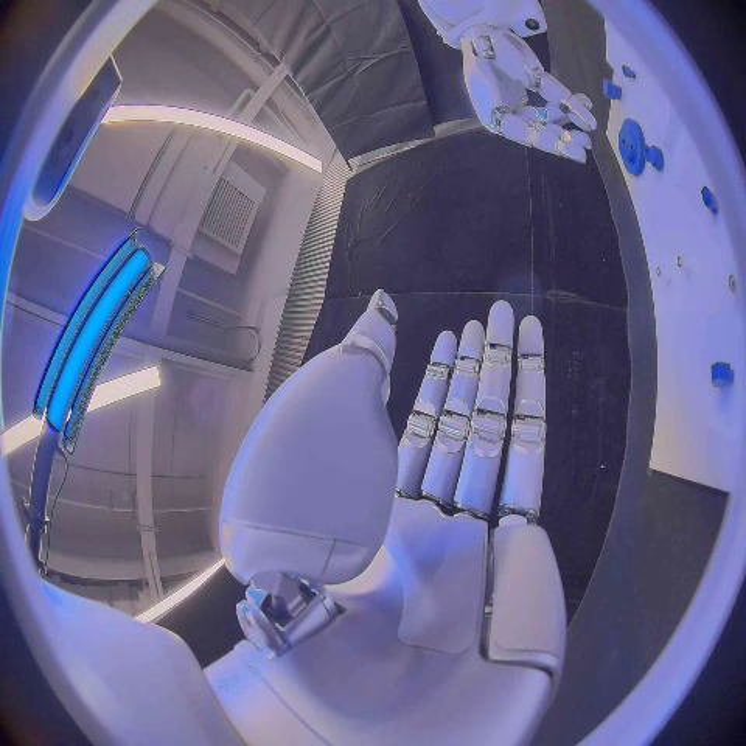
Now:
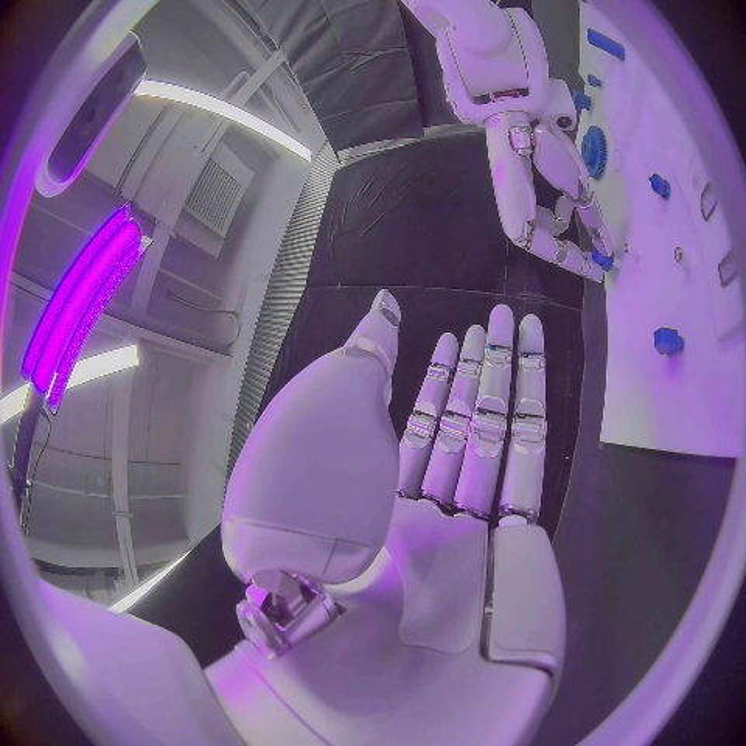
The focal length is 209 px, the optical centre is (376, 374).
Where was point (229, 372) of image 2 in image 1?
[251, 387]
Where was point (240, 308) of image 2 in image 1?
[260, 323]
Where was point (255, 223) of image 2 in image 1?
[271, 237]
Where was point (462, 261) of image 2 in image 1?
[485, 263]
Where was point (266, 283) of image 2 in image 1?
[285, 297]
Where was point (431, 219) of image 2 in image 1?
[450, 221]
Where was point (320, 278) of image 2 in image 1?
[339, 290]
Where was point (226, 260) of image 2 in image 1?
[243, 277]
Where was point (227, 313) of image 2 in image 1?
[247, 328]
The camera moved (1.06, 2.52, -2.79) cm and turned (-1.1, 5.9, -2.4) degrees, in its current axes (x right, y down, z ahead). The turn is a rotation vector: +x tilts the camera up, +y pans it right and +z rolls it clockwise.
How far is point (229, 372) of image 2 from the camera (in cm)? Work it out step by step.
Same point in image 1: (251, 387)
Lens distortion: too large to triangulate
Estimated depth ≈ 143.4 cm
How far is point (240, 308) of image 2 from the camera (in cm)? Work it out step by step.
Same point in image 1: (260, 323)
Lens distortion: too large to triangulate
Estimated depth ≈ 149.9 cm
